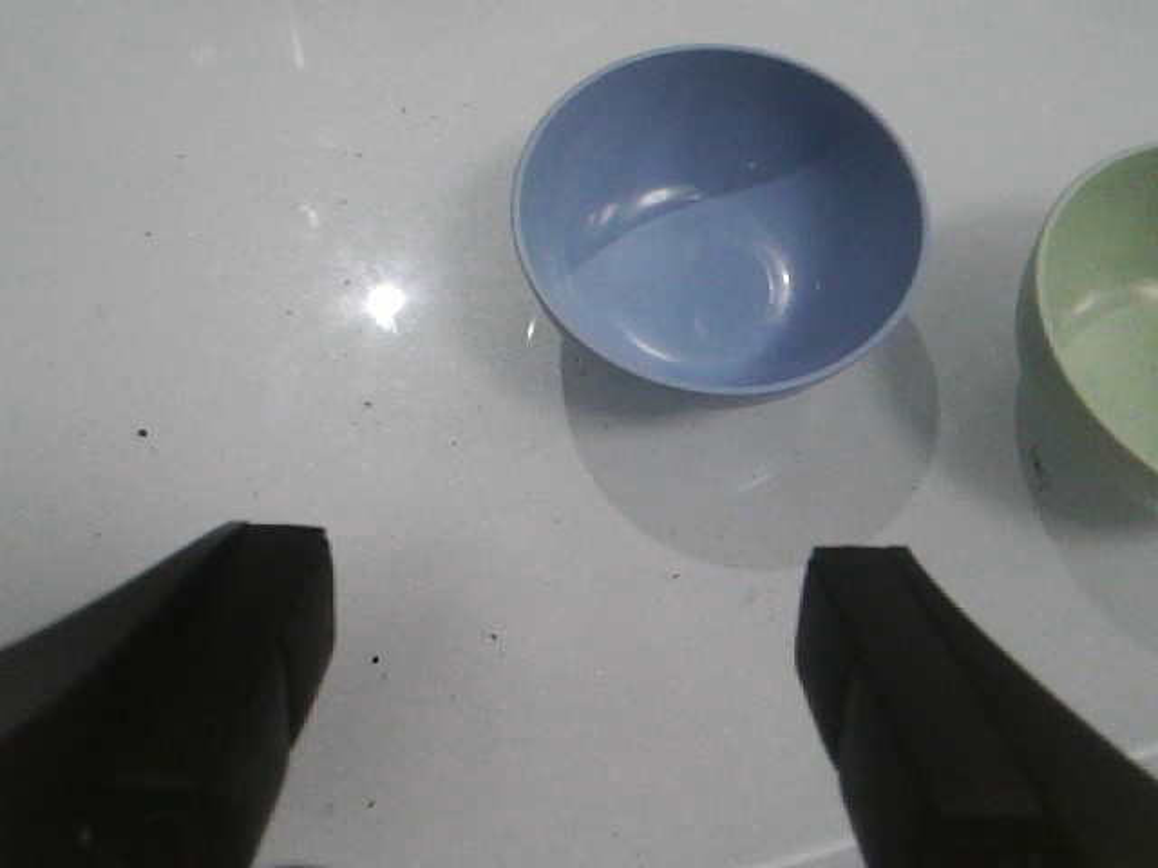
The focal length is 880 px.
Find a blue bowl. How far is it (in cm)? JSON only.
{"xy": [721, 212], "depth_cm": 34.4}
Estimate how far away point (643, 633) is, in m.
0.288
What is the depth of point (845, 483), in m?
0.308
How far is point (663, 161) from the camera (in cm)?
34.1
